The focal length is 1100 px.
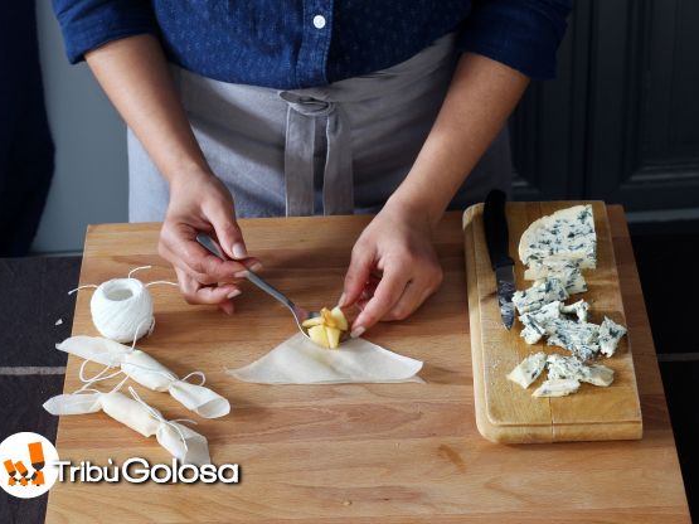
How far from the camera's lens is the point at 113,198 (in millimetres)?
2417

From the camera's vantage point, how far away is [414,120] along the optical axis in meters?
1.49

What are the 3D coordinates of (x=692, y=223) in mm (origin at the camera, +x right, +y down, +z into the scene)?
(762, -85, 2436)

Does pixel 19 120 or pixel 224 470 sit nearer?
pixel 224 470

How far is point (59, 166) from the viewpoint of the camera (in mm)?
2364

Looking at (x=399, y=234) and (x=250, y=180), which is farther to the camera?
(x=250, y=180)

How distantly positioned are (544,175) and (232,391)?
1395 millimetres

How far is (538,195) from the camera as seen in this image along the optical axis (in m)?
2.41

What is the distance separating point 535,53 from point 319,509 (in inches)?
25.4

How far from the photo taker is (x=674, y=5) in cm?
218

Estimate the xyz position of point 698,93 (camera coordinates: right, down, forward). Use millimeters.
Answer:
(731, -352, 2296)

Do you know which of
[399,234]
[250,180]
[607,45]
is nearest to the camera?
[399,234]

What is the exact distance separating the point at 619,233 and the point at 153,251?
57 centimetres

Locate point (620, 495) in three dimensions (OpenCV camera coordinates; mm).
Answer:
(249, 215, 1008)

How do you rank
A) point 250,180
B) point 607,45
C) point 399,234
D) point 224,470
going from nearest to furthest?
point 224,470 < point 399,234 < point 250,180 < point 607,45

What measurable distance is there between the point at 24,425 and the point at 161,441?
0.65ft

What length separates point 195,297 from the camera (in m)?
1.25

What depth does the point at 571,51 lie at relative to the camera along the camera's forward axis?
222cm

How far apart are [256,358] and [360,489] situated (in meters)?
0.22

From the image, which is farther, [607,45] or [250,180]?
[607,45]

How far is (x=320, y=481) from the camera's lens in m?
1.04

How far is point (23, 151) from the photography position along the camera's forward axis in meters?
2.28

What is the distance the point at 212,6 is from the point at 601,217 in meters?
0.54
